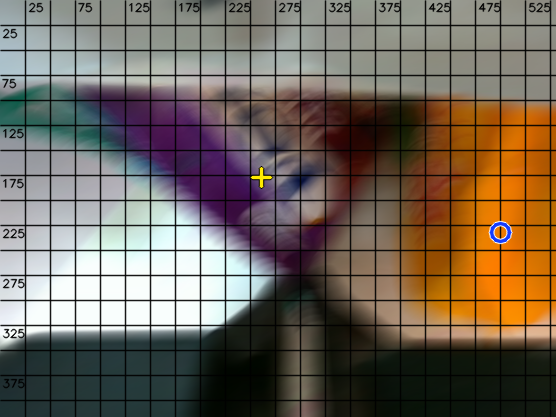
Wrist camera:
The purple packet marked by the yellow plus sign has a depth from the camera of 11.7 centimetres.
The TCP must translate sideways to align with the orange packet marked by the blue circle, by 5.4 centimetres right.
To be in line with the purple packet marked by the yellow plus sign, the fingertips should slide 1.2 centimetres left.
